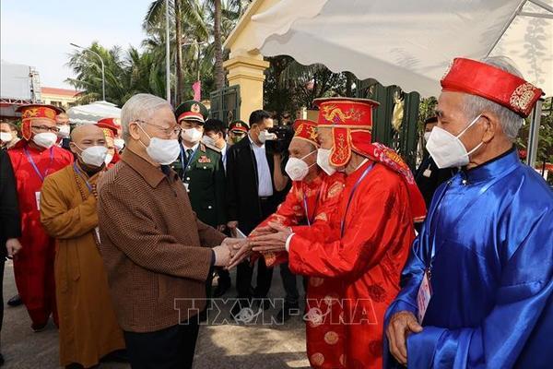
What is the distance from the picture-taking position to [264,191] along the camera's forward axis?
468 cm

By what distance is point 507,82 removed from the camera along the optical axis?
4.46ft

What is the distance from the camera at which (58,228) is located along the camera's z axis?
2.87 m

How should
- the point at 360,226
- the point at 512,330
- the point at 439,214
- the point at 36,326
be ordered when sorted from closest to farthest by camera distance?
the point at 512,330 < the point at 439,214 < the point at 360,226 < the point at 36,326

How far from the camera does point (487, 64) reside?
1.41 m

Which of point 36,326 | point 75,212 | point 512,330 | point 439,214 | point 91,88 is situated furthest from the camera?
point 91,88

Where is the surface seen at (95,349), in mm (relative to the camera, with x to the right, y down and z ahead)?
(-1459, 1325, 3025)

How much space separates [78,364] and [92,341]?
0.24m

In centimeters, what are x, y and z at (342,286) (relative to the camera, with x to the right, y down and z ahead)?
(40, 62, 227)

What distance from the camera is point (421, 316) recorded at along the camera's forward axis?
5.20 ft

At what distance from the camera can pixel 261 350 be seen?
11.7 feet

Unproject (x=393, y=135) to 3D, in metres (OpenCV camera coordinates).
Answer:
(1.95, -0.83, 6.29)

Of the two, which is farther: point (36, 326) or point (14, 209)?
point (36, 326)

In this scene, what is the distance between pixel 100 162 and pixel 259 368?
2.24 meters

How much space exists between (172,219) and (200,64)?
31930 mm

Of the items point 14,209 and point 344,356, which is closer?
point 344,356

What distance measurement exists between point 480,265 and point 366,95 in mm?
5862

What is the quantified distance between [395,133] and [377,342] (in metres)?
4.79

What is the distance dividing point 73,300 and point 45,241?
136 centimetres

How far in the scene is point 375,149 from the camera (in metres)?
2.24

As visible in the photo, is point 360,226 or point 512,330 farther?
point 360,226

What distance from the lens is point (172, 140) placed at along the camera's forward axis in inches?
83.2

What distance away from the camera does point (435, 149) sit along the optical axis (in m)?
1.55
